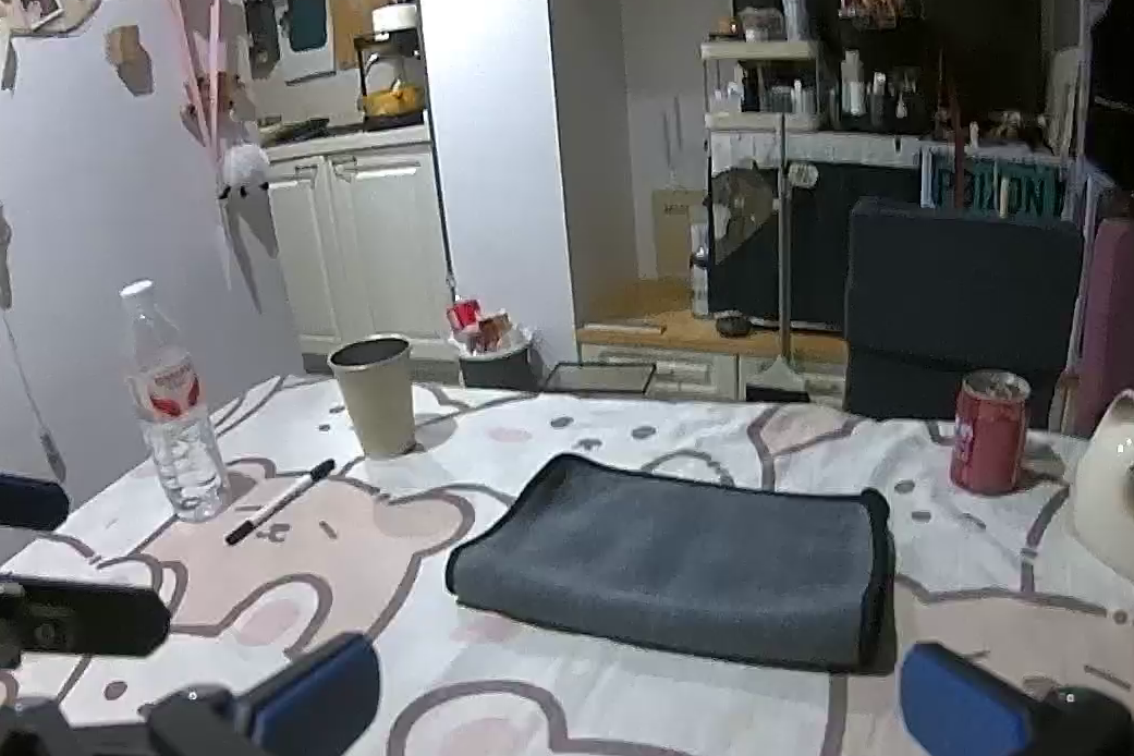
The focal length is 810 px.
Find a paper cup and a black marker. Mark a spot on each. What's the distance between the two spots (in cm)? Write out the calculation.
Paper cup: at (372, 372), depth ~ 71.1 cm
Black marker: at (245, 528), depth ~ 65.5 cm
Offset in the image plane ~ 17.5 cm
Depth offset = 71.1 - 65.5 = 5.6 cm
Distance = sqrt(offset in the image plane**2 + depth offset**2) = sqrt(17.5**2 + 5.6**2) = 18.4 cm
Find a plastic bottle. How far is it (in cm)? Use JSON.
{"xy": [172, 411], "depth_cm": 62.2}
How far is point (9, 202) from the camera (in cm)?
80.5
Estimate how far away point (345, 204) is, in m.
2.543
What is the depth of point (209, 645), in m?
0.525
